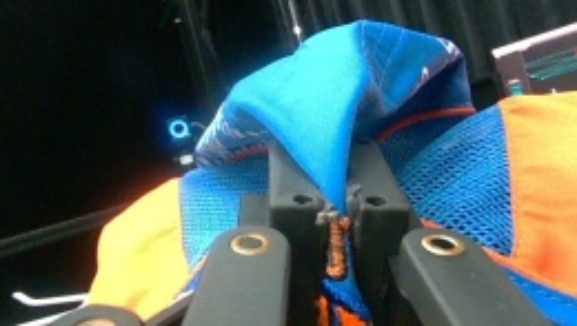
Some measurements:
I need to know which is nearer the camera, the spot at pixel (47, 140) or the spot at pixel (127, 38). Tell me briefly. That would be the spot at pixel (47, 140).
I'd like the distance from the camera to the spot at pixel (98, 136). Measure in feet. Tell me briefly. That's 4.6 feet.
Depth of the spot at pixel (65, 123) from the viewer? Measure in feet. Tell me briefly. It's 4.4 feet away.
